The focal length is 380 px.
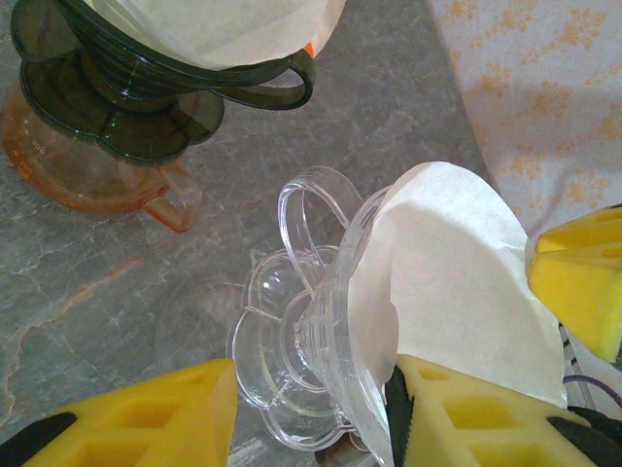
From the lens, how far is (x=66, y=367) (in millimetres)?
217

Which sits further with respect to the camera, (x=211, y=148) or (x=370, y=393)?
(x=211, y=148)

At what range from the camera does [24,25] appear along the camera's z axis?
16.1 centimetres

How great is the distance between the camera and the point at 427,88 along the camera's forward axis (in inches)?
21.46

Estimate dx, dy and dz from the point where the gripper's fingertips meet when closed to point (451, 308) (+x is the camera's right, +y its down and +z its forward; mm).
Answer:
(61, -3, 69)

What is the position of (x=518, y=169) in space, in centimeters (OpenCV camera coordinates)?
(34.4, -10.5, 61.4)

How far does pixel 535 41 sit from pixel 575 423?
0.665 m

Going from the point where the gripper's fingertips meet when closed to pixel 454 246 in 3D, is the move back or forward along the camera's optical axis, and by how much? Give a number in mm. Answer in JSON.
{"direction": "forward", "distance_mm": 65}

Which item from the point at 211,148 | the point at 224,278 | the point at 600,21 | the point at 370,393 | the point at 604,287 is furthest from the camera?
the point at 600,21

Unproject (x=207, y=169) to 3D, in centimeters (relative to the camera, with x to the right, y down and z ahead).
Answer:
(-7.8, -5.1, 30.3)

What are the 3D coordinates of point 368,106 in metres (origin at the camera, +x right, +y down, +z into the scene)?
(0.074, -0.151, 0.451)

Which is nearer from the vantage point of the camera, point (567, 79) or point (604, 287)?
point (604, 287)

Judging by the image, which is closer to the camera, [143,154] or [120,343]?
[143,154]

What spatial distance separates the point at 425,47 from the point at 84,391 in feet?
1.974

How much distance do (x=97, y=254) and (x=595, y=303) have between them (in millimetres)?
256

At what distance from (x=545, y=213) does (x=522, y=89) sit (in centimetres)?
19.6

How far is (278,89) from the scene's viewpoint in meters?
0.186

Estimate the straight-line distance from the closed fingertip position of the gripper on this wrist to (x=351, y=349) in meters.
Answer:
0.013

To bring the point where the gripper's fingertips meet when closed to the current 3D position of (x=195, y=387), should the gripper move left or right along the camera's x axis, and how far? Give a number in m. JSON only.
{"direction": "left", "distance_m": 0.023}

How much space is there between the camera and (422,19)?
595mm

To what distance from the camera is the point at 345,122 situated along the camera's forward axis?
418 millimetres

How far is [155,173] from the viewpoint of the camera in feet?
0.853

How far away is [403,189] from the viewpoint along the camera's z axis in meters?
0.119

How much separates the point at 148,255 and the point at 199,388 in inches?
8.09

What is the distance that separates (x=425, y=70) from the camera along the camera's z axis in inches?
21.89

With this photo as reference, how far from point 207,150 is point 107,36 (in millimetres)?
198

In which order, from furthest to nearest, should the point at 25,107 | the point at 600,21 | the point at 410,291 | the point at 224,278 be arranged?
1. the point at 600,21
2. the point at 224,278
3. the point at 25,107
4. the point at 410,291
